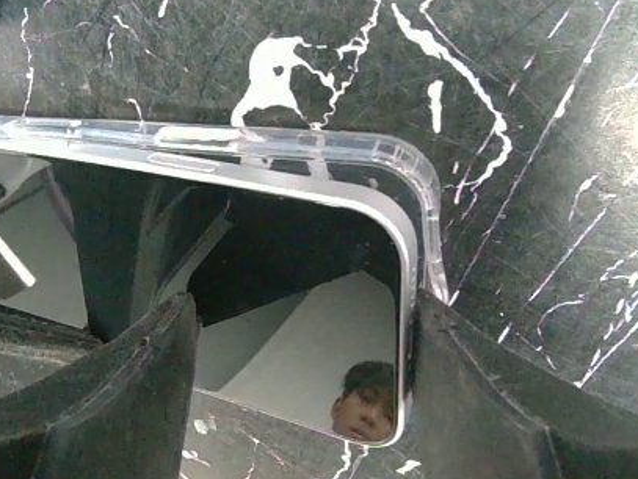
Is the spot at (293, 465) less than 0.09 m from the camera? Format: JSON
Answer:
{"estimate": false}
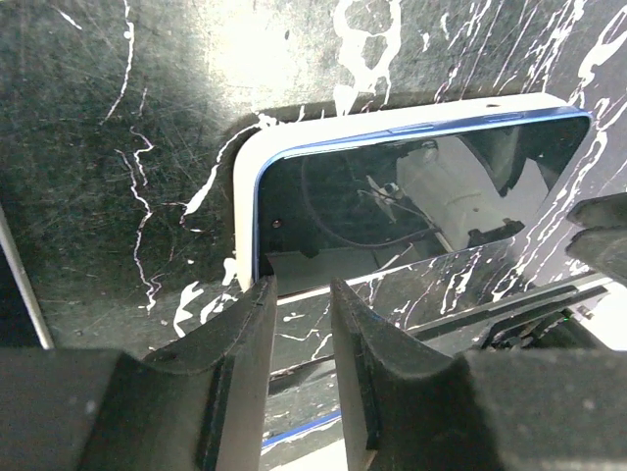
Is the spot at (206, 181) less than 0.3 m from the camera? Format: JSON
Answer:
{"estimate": true}
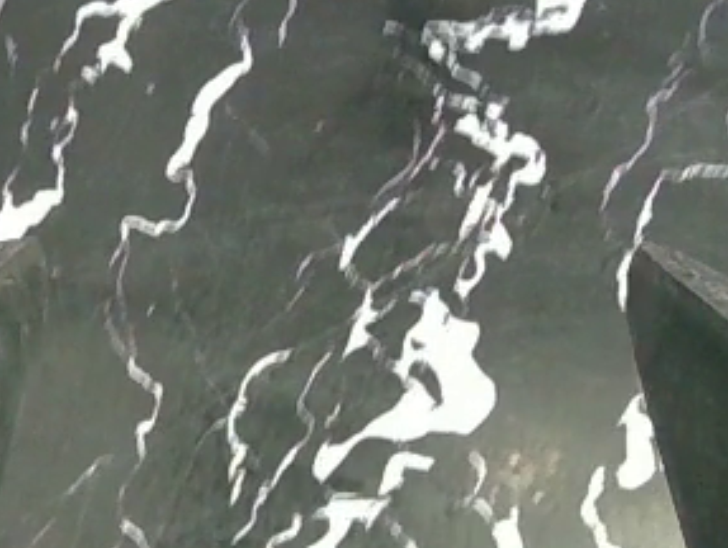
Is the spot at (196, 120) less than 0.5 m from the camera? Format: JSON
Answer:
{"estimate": true}
